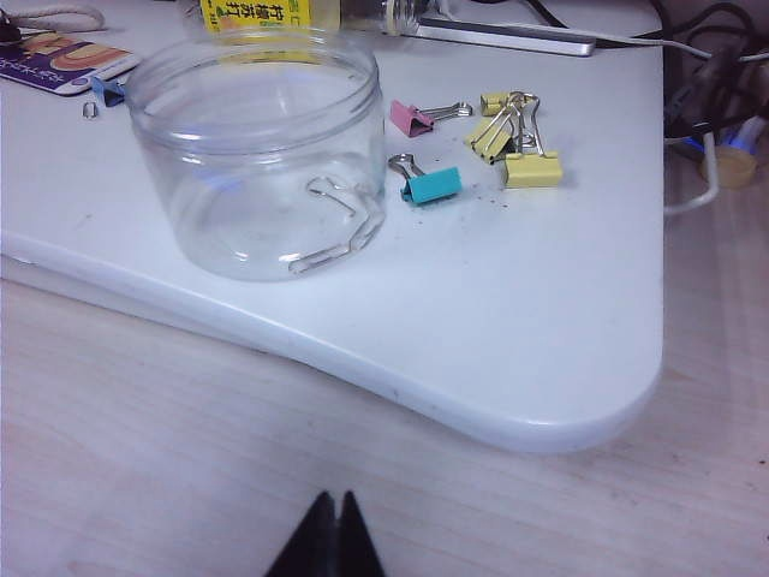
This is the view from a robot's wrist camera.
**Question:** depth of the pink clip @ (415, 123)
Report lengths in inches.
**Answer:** 12.4 inches

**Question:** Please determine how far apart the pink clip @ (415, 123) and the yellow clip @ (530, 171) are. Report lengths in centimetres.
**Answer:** 8.3 centimetres

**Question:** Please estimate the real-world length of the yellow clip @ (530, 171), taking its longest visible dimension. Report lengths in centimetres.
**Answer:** 2.7 centimetres

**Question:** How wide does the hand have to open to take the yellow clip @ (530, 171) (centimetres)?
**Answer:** 1.6 centimetres

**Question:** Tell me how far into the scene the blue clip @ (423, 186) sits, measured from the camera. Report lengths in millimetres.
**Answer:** 253 millimetres

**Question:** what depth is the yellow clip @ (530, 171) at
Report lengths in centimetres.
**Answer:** 26.5 centimetres

